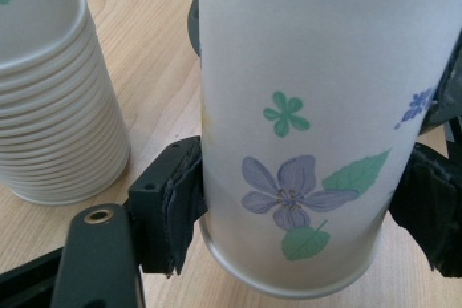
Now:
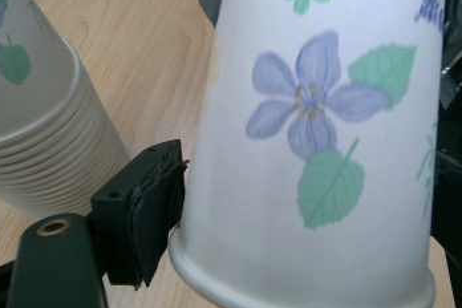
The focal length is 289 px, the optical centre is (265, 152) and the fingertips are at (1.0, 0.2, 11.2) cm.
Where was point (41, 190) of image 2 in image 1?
[31, 150]
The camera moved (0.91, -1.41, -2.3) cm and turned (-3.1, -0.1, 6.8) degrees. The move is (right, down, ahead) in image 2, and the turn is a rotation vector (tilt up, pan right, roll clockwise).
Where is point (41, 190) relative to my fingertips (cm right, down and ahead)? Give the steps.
Same point in image 1: (31, 150)
Lens distortion: small
Corrected for the turn = (31, 150) rotated by (3.1, 0.1, -6.8) degrees = (32, 162)
Shift in y = 162 - 190 = -28 px
Pixels from centre = 162 - 152 = 10 px
Depth = (focal length · move down - pixels from centre · move ahead) / shift = (289 · (-1.41) - 10 · (-2.3)) / (-28) = (-407.49 - (-23)) / (-28) = -384.49 / (-28) = 13.7 cm
Right of the camera = (x - centre x) · depth / focal length = (41 - 265) · 13.7 / 289 = -10.6 cm
Down from the camera = (y - centre y) · depth / focal length = (190 - 152) · 13.7 / 289 = 1.8 cm
From the fingertips = (right, down, depth) - fingertips = (-10.6, 1.8, 13.7) - (1.0, 0.2, 11.2) = (-11.6, 1.6, 2.5) cm
Would closing now pinch that exact spot? no
